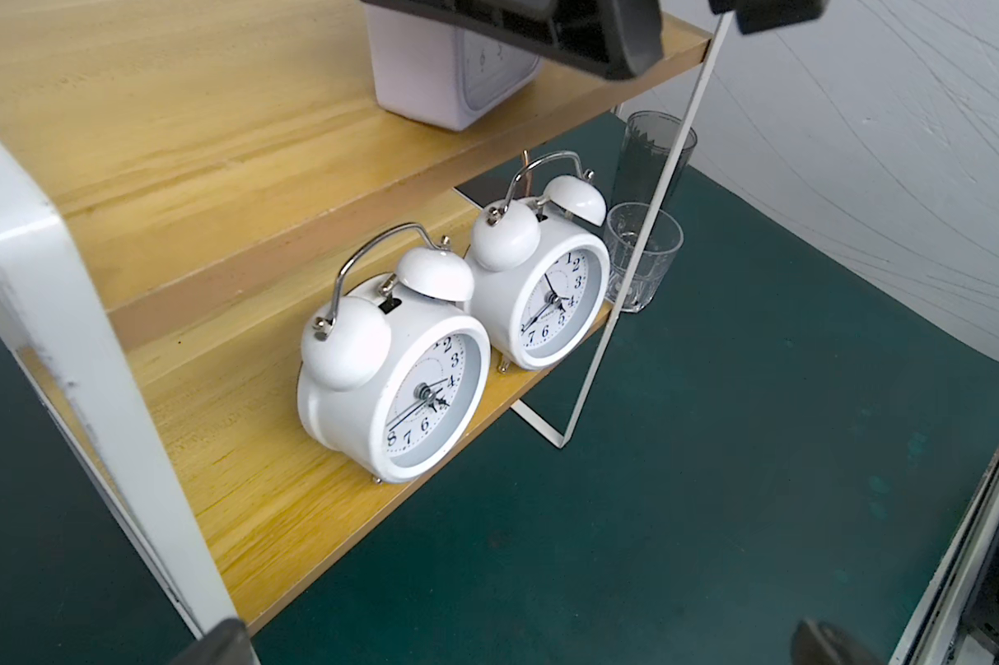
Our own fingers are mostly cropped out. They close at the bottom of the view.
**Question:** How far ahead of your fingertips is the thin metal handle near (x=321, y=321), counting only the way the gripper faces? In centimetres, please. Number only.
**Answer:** 12.5

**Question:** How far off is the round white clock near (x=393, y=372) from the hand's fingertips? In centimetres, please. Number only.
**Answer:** 13.9

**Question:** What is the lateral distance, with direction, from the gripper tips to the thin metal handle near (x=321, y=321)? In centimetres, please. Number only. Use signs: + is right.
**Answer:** -7.8

